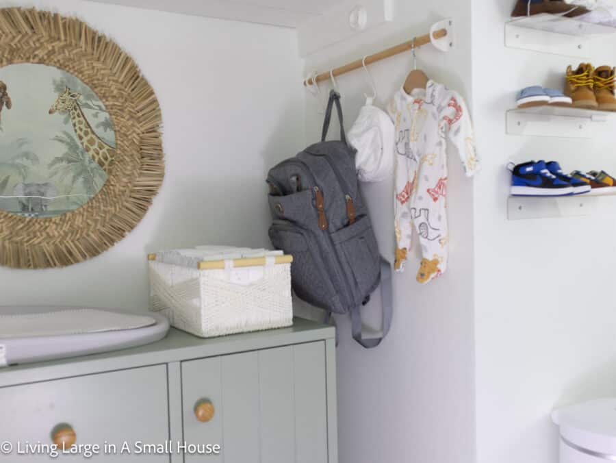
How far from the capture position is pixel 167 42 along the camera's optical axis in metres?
2.07

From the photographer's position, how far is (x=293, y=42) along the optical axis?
7.64ft

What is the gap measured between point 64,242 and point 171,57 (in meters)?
0.71

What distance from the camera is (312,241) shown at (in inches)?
71.1

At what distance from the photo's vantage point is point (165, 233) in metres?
2.08

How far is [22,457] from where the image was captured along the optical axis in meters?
1.34

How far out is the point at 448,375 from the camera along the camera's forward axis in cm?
171

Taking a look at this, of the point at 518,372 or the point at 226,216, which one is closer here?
the point at 518,372

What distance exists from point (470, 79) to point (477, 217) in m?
0.36

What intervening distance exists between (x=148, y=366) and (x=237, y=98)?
1.08 meters

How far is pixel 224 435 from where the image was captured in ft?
5.16

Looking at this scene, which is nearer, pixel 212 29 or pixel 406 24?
pixel 406 24

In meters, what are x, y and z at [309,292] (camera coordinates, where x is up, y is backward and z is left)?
(-0.19, -1.89, -0.01)

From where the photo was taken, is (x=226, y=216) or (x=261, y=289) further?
(x=226, y=216)

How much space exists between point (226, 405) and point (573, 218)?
1.11 metres

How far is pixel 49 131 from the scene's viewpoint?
1888 millimetres

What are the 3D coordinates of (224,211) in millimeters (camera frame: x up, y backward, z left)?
(72, -2186, 295)

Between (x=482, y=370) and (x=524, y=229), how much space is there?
402 mm

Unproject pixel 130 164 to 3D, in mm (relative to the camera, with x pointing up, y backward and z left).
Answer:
(216, -1996, 575)

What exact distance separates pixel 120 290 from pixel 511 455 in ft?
4.22

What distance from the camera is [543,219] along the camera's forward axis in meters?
1.72
